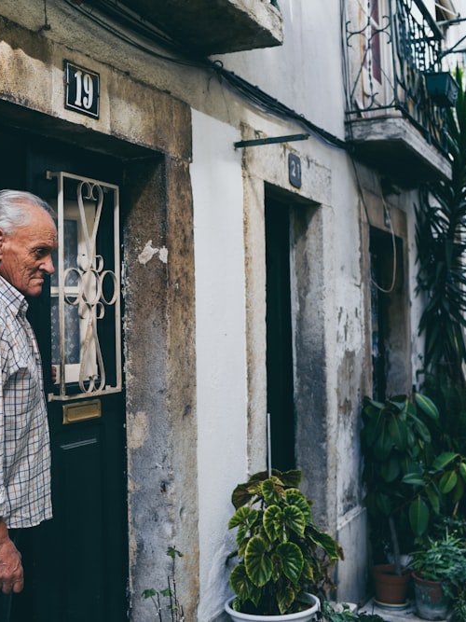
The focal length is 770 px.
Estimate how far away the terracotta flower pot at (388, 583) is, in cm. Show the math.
Endpoints: (390, 564), (390, 607)
Real span ≈ 32.2 cm
Apparent span = 607 - 564 = 43 px
Depth = focal length * real span / apparent span = 770 * 32.2 / 43 = 576.6 cm
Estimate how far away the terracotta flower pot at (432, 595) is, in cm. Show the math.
Endpoints: (433, 580), (433, 621)
Real span ≈ 29.0 cm
Apparent span = 621 - 580 = 41 px
Depth = focal length * real span / apparent span = 770 * 29.0 / 41 = 544.6 cm
